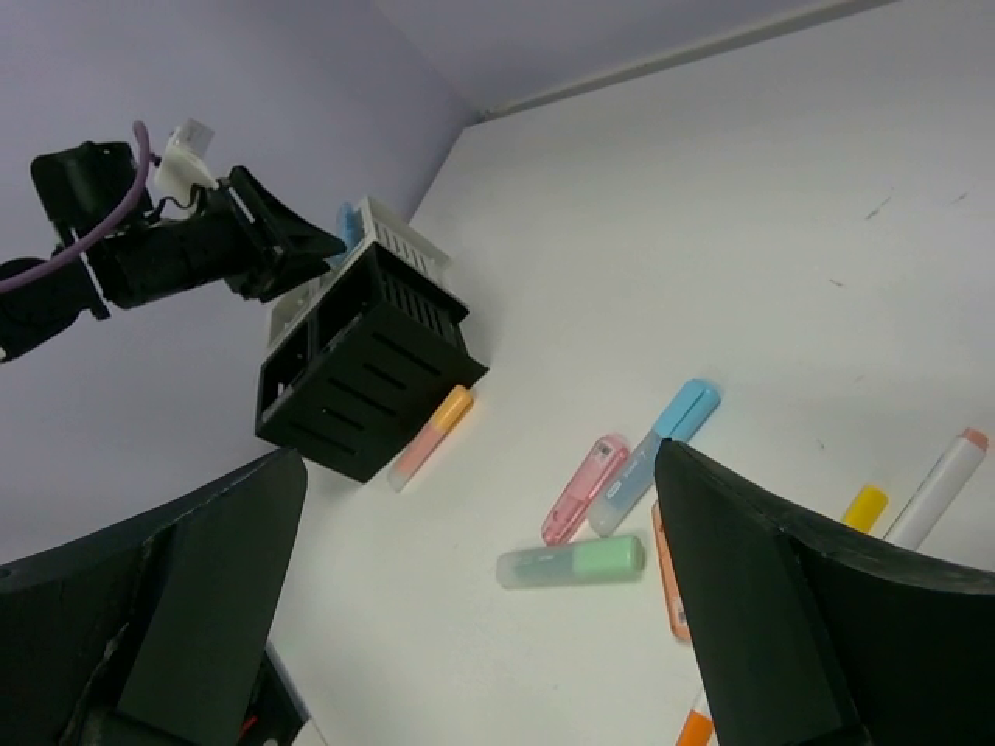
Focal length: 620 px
Prompt: Determine how far the end effector tips are from the black slotted organiser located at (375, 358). Roughly is fine.
Response: Distance is 16in.

